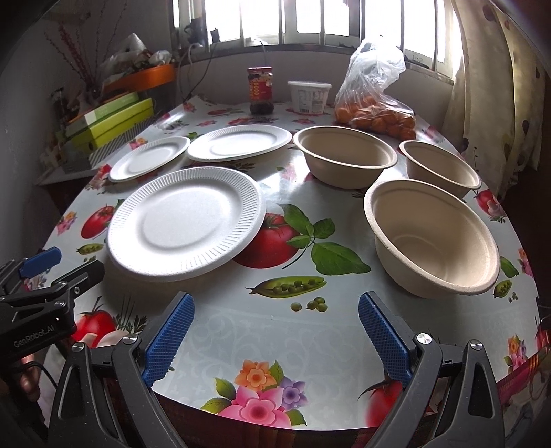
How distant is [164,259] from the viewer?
167 millimetres

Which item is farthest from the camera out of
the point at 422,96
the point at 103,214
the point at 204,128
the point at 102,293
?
the point at 422,96

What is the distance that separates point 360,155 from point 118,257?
317mm

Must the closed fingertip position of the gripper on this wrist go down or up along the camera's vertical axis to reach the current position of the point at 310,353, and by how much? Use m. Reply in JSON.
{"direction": "down", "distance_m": 0.040}

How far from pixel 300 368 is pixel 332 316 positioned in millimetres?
44

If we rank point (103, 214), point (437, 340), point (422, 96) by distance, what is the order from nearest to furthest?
point (437, 340), point (103, 214), point (422, 96)

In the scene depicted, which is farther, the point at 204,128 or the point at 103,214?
the point at 204,128

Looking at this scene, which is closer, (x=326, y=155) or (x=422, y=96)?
(x=326, y=155)

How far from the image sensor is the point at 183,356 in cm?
11.7

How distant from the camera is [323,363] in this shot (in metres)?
0.11

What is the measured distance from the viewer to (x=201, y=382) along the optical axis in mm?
105

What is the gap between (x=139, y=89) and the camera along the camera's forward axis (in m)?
0.49

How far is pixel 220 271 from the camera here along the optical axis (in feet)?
0.55

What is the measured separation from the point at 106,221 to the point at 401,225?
355 mm

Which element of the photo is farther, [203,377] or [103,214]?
[103,214]

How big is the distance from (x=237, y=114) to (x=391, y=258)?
56.7cm

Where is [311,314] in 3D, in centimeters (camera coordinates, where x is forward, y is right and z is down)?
(14.0, 2.6, 5.7)

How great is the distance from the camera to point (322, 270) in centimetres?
16.5

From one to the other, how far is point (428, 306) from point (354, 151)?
0.750ft

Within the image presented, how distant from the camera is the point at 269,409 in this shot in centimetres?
9.2

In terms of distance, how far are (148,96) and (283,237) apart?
0.76 meters

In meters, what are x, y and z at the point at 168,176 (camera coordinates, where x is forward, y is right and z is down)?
(0.251, -0.142, -0.077)

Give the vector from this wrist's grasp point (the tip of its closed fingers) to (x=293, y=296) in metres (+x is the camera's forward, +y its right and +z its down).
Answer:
(0.021, 0.013, 0.009)

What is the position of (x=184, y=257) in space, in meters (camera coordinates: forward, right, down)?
(0.168, -0.077, 0.020)

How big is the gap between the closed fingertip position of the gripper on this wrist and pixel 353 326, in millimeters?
61

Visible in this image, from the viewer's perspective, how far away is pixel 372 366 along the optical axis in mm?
108

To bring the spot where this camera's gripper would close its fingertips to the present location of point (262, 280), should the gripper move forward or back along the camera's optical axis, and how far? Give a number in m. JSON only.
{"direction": "forward", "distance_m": 0.032}
